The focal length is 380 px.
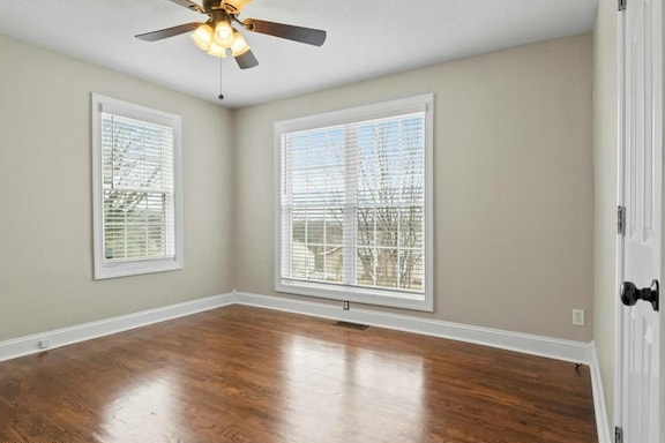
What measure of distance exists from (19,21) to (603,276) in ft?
14.9

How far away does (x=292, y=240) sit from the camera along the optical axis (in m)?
4.92

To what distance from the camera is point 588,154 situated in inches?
124

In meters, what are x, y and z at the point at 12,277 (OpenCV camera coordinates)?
(-2.73, 0.48, 3.19)

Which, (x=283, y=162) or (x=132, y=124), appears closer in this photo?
(x=132, y=124)

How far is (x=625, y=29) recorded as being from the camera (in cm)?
146

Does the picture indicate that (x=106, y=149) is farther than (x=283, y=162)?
No

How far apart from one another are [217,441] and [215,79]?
11.6 ft

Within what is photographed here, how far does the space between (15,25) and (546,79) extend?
436 centimetres

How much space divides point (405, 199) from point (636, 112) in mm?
2782

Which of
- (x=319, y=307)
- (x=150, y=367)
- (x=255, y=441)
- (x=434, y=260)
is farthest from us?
(x=319, y=307)

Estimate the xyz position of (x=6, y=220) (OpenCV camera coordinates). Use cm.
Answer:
(-275, 0, 316)

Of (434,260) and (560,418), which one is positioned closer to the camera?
(560,418)

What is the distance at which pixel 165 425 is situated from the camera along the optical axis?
2.14 metres

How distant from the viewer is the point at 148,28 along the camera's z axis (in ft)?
10.0

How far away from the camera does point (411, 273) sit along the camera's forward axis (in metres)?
4.03

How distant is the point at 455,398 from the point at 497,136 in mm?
2290

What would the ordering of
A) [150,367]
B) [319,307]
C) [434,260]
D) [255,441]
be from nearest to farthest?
1. [255,441]
2. [150,367]
3. [434,260]
4. [319,307]

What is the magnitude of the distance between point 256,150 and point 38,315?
3.02m

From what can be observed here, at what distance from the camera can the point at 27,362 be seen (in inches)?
121

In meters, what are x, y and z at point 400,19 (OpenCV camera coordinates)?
(0.51, -1.54, 2.96)

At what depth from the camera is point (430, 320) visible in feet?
12.7

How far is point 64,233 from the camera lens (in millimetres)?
3544
